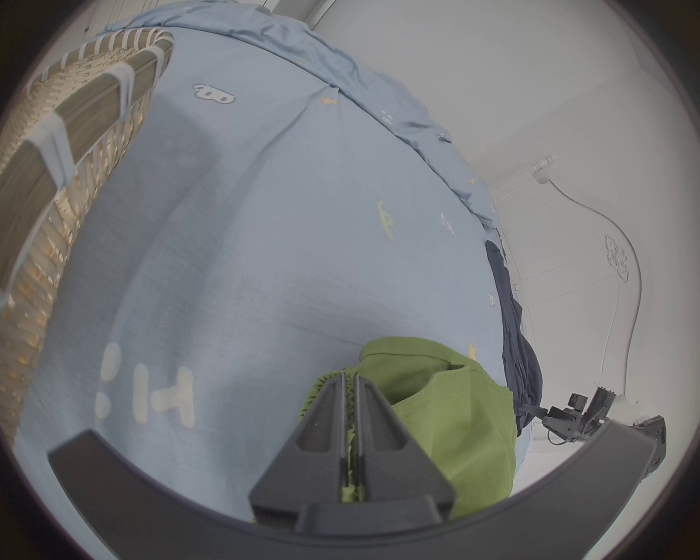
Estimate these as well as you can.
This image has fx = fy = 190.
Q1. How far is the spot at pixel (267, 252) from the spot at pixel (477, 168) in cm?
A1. 176.6 cm

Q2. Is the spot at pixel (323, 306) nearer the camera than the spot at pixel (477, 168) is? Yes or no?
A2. yes

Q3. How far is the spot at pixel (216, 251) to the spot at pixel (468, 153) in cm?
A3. 186.1 cm

